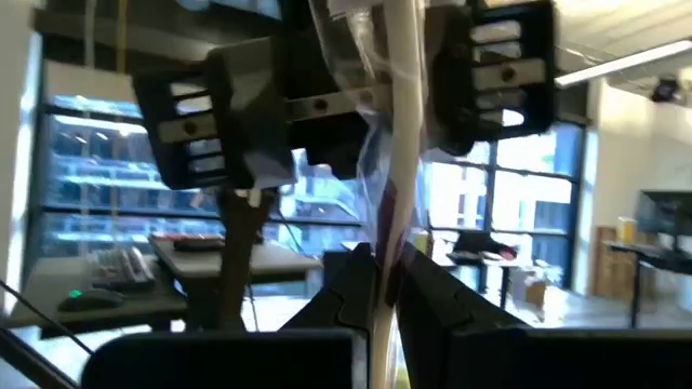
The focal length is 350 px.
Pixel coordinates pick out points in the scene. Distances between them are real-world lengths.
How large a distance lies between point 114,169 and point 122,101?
601mm

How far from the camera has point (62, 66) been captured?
2.84m

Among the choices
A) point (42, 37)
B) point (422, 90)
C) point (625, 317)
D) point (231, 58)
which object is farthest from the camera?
point (625, 317)

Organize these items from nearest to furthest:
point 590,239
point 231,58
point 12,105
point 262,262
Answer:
1. point 231,58
2. point 262,262
3. point 12,105
4. point 590,239

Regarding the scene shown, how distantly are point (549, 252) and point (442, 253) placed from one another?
114.55 inches

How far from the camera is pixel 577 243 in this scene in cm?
486.4

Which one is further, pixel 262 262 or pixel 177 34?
pixel 177 34

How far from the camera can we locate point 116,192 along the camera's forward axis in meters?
3.08

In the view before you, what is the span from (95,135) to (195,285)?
288.0 centimetres

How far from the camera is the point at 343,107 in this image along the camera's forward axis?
161 mm

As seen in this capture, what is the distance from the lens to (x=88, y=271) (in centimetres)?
102.7

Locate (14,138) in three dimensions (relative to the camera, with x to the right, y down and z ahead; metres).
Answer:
(-2.425, -0.397, 2.480)

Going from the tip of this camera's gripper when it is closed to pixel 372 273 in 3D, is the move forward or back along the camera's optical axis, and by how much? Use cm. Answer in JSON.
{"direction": "back", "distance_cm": 2.8}

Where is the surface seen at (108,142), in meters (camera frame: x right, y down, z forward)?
(-2.143, -0.458, 3.036)

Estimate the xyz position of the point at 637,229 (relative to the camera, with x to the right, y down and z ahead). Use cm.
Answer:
(244.3, 30.4, 297.9)

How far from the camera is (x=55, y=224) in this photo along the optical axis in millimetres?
2922

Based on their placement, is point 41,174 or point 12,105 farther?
point 41,174

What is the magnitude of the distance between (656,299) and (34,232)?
220.32 inches

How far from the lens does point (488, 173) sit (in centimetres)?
451.1

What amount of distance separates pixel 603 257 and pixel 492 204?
1774 millimetres

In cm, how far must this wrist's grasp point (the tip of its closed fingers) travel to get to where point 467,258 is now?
274.8

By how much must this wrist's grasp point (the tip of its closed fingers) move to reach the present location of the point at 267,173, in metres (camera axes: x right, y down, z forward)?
(-0.049, -0.028, 0.050)

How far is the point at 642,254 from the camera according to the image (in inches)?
110.23

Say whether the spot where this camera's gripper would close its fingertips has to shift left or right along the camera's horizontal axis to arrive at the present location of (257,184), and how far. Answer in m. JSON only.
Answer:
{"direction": "left", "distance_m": 0.054}

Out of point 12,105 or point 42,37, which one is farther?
point 42,37

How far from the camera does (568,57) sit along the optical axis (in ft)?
12.91

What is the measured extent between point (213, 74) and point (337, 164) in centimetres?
7.2
